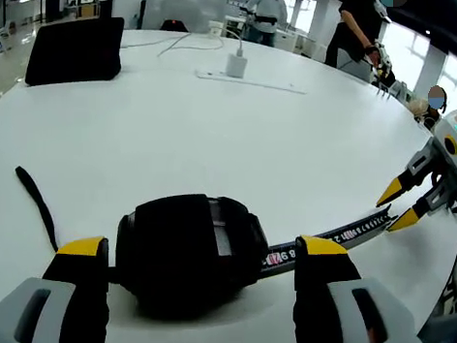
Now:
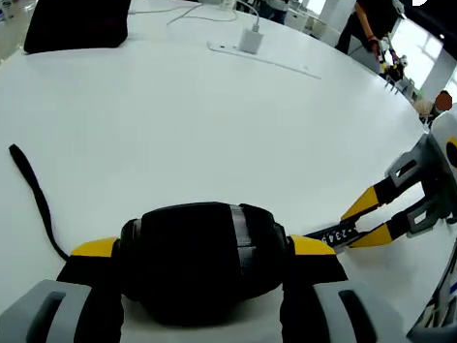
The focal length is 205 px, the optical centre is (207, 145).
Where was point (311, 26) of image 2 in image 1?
[301, 45]
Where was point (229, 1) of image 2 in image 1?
[216, 29]
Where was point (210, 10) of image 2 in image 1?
[197, 39]
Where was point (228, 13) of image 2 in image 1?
[214, 41]
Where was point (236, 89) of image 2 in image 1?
[223, 112]
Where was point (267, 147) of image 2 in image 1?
[253, 161]
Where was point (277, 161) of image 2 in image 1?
[263, 173]
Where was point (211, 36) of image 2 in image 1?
[199, 64]
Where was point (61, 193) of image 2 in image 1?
[64, 208]
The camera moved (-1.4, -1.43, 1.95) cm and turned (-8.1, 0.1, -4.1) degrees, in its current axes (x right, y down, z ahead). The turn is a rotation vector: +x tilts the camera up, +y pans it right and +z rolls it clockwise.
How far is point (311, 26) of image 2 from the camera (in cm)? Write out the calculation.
In image 1: (301, 45)
Lens distortion: too large to triangulate
Depth ≈ 441.2 cm
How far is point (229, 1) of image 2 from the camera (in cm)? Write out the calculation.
In image 1: (216, 29)
Lens distortion: too large to triangulate
Depth ≈ 72.5 cm
